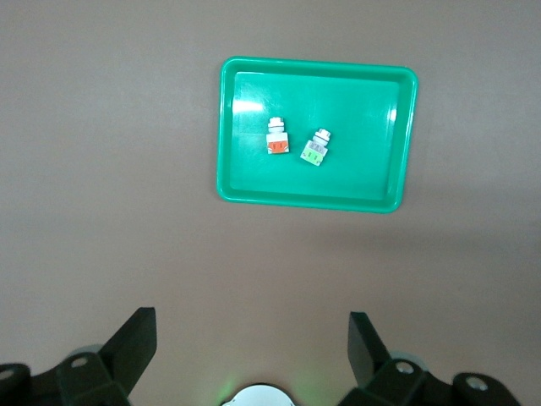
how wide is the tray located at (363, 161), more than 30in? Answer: No.
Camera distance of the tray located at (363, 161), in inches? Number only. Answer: 23.8
